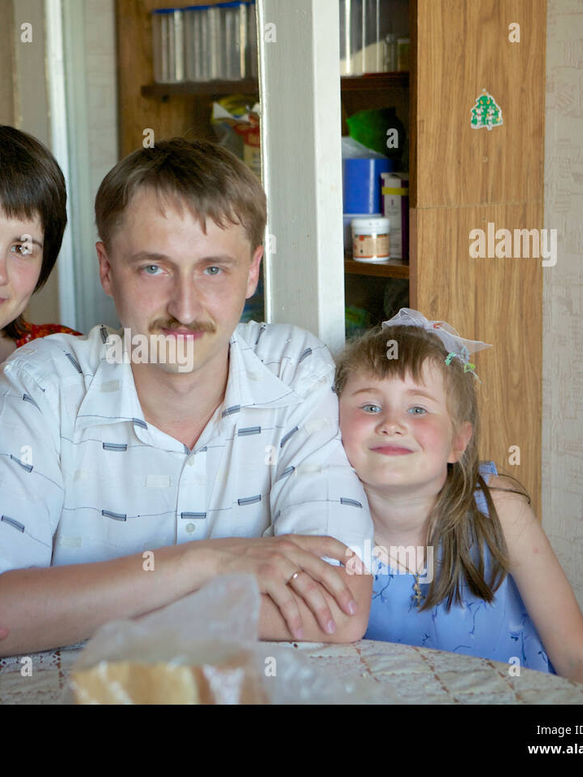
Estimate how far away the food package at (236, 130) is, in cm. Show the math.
Opposite edges: (255, 98), (256, 174)
Physical size ≈ 16.3 cm
Size in pixels = sqrt((256 - 255)^2 + (174 - 98)^2) = 76 px
Focal length ≈ 1060 px
Distance from the camera = focal length * physical size / size in pixels = 1060 * 16.3 / 76 = 227.3 cm
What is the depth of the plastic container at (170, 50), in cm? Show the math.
Opposite edges: (167, 8), (169, 84)
Physical size ≈ 18.0 cm
Size in pixels = sqrt((169 - 167)^2 + (84 - 8)^2) = 76 px
Distance from the camera = focal length * physical size / size in pixels = 1060 * 18.0 / 76 = 251.1 cm
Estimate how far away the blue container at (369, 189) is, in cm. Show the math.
Opposite edges: (367, 157), (367, 215)
Physical size ≈ 10.8 cm
Size in pixels = 215 - 157 = 58 px
Distance from the camera = focal length * physical size / size in pixels = 1060 * 10.8 / 58 = 197.4 cm
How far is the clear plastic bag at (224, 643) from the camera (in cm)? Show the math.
Opposite edges: (64, 691), (381, 691)
Physical size ≈ 29.6 cm
Size in pixels = 381 - 64 = 317 px
Distance from the camera = focal length * physical size / size in pixels = 1060 * 29.6 / 317 = 99.0 cm
